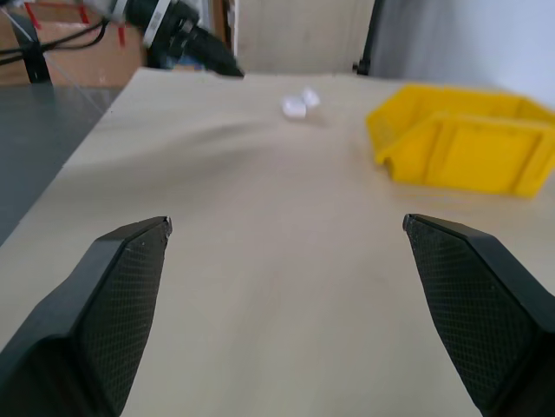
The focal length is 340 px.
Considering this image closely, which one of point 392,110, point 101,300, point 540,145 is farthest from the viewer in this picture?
point 392,110

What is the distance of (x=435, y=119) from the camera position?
0.990 feet

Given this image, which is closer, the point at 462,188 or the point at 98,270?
the point at 98,270

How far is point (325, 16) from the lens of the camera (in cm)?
97.0

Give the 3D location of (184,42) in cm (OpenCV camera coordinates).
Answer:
(-9.4, -17.6, 35.8)

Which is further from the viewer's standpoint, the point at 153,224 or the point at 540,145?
the point at 540,145

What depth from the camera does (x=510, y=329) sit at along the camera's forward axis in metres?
0.060

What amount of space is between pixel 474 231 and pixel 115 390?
0.083 m

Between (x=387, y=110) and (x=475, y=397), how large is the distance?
39.2 centimetres

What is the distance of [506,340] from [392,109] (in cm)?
39.6

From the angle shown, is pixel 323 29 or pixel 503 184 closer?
pixel 503 184

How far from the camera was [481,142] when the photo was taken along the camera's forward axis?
0.312 meters

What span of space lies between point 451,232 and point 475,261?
0.012 metres

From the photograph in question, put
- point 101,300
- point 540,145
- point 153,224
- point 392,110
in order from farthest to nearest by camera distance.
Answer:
1. point 392,110
2. point 540,145
3. point 153,224
4. point 101,300

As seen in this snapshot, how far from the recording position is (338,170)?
36.6 centimetres

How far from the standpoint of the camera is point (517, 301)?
0.060m

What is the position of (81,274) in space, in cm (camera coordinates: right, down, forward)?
(-3.6, 1.2, 6.5)

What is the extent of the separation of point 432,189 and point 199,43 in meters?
0.285

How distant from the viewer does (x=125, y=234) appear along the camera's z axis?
78mm

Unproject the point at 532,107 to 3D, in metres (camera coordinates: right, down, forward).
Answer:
(0.289, -0.114, 0.378)

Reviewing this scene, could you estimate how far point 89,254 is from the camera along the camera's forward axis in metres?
0.070

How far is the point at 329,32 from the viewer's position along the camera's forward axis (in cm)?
99.6

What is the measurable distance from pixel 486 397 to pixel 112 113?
0.496m
